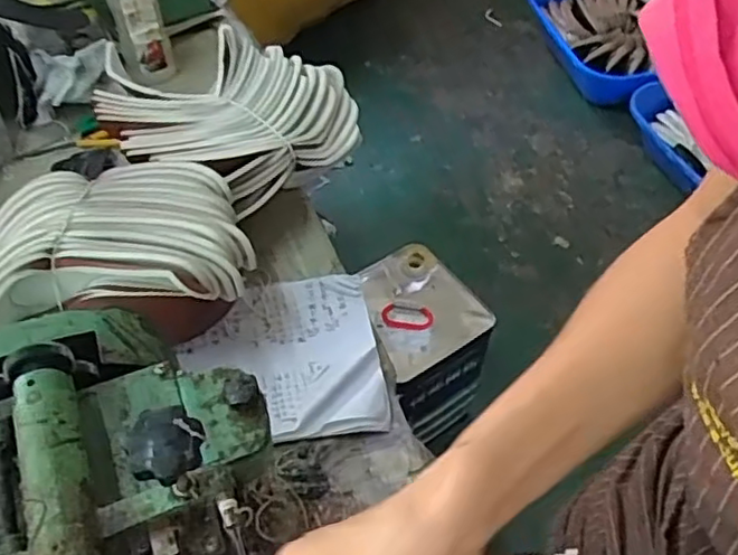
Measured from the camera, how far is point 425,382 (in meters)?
1.191

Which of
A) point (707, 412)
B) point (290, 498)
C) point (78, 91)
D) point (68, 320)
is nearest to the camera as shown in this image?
point (707, 412)

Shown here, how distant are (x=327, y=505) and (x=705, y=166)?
1536 mm

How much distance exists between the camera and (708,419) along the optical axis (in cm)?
27.9

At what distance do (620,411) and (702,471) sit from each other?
5.2 cm

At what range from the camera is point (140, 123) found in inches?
32.22

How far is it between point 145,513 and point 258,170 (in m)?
0.482

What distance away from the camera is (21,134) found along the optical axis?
39.62 inches

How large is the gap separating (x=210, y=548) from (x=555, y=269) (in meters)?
1.478

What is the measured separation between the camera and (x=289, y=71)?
87.2 cm

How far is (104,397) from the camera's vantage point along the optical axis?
46.5cm

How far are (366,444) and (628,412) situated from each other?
37.8 centimetres

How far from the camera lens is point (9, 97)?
0.992 m

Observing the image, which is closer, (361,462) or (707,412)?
(707,412)

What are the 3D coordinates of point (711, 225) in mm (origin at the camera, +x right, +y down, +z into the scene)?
(136, -21, 273)

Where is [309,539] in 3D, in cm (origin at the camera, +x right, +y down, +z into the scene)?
(-2.9, 12.6, 33.1)

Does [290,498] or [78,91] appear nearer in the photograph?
[290,498]

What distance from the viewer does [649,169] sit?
197.2 cm

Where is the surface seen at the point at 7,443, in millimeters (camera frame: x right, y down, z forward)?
(-219, 101, 418)

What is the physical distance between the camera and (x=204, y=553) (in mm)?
402

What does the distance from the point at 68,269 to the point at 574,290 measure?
1314mm

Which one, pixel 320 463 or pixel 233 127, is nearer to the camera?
pixel 320 463

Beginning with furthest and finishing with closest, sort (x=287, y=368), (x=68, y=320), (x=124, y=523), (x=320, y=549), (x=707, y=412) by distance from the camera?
(x=287, y=368), (x=68, y=320), (x=124, y=523), (x=320, y=549), (x=707, y=412)
